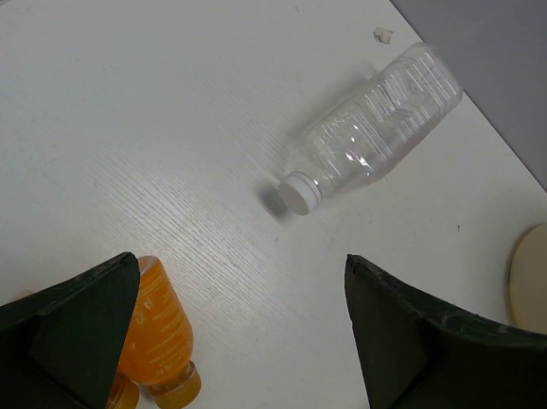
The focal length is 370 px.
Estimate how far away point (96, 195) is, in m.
0.321
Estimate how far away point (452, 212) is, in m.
0.474
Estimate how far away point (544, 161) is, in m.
0.522
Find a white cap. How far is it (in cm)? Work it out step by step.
Pixel: (299, 191)
Endpoints: (285, 178), (314, 208)
Size in the image = √((314 − 285)² + (208 − 178)²) = 42 px
Physical size ≈ 3.8 cm
Depth = focal length × physical size / size in the image = 370 × 3.8 / 42 = 33.5 cm
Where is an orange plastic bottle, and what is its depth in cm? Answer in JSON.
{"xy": [158, 347], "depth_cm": 26.6}
